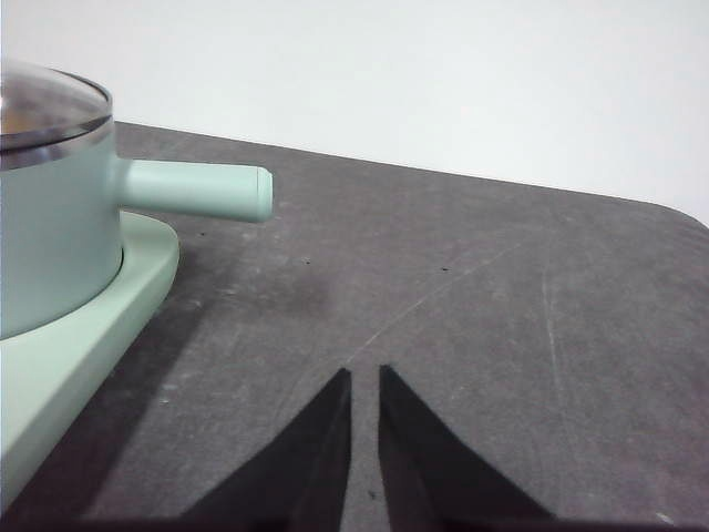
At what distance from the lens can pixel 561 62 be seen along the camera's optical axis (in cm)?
64.9

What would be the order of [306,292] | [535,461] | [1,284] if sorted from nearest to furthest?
[1,284] → [535,461] → [306,292]

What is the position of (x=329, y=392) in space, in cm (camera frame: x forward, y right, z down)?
(10.7, -0.7, 2.8)

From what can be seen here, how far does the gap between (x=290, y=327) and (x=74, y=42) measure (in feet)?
1.881

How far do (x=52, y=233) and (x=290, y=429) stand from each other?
19.4cm

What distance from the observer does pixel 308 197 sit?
0.575 m

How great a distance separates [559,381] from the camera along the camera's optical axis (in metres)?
0.350

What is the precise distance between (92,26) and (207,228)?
1.308 ft

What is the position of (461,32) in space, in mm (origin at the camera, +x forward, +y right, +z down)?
(640, 125, -295)

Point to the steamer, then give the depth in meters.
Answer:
(57, 222), 0.230 meters

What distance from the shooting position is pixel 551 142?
700mm

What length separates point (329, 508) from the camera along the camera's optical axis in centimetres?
9.2

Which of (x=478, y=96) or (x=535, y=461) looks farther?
(x=478, y=96)

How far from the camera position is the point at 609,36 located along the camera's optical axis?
0.629 m

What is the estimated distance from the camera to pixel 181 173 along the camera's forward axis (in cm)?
27.0

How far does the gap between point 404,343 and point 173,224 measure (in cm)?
25.3

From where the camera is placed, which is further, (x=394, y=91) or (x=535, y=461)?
(x=394, y=91)

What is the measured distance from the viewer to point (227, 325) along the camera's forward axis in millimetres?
351
